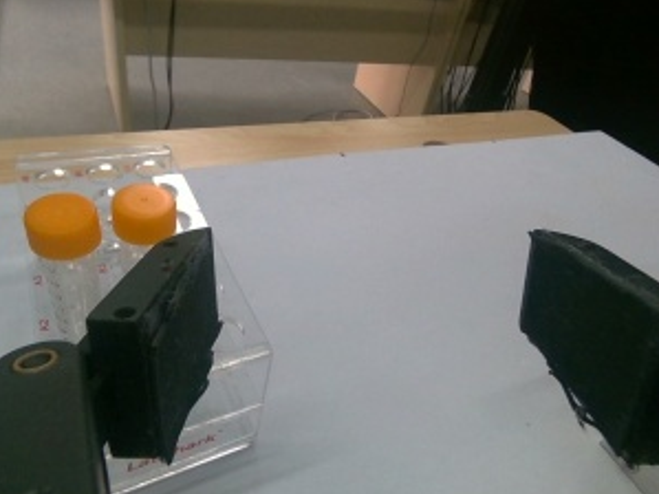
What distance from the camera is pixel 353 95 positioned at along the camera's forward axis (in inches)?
90.53

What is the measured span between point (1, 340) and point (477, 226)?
344mm

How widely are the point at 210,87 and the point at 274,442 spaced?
207.7 cm

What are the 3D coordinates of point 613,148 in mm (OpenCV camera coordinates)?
(352, -122, 598)

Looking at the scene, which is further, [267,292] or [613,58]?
[613,58]

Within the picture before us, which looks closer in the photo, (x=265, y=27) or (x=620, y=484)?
(x=620, y=484)

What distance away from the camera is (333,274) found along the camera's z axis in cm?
32.8

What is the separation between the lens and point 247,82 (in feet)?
7.223

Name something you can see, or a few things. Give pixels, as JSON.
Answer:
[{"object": "clear rack", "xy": [234, 353]}]

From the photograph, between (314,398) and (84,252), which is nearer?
(84,252)

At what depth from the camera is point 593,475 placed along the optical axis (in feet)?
0.817

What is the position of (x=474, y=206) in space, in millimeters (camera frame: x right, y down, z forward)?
(130, -36, 431)

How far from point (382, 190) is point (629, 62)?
1092 mm

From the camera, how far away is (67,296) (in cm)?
16.1

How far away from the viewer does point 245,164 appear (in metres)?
0.412

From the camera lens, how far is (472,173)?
1.572ft

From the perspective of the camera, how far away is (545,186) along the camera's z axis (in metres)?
0.487

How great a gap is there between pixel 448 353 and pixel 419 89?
1.751 metres
